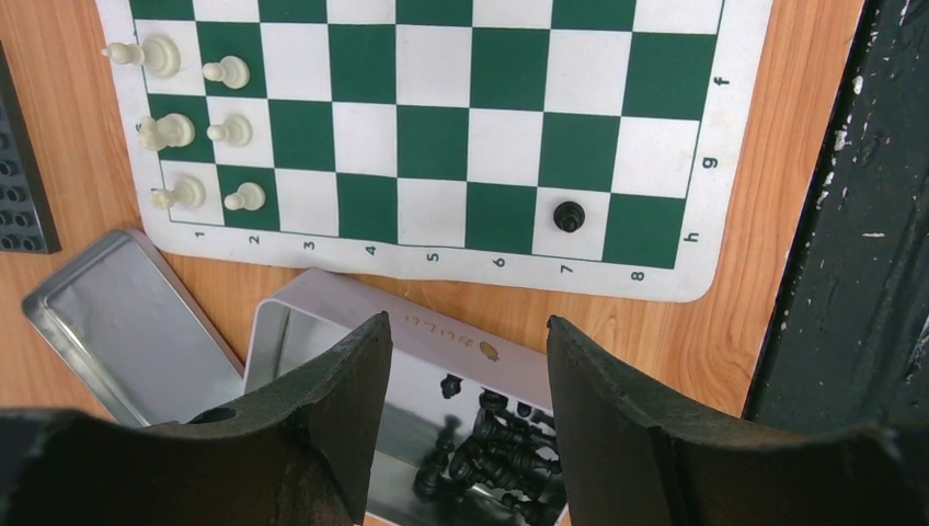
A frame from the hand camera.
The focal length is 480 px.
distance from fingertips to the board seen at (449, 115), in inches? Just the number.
5.2
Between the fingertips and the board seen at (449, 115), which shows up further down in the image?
the fingertips
